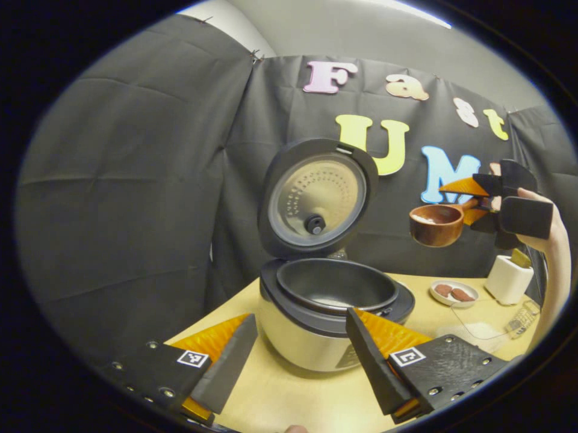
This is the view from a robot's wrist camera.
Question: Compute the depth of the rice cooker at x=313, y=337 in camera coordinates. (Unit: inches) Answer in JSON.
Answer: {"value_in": 7.3}

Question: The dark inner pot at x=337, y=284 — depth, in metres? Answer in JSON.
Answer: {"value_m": 0.400}

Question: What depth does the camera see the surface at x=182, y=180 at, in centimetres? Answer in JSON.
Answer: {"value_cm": 65.9}

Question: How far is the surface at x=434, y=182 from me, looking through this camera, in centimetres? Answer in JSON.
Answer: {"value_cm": 70.8}

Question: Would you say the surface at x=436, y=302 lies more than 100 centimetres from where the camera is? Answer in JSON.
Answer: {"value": false}

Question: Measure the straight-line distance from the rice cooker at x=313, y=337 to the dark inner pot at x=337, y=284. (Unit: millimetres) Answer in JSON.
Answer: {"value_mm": 231}

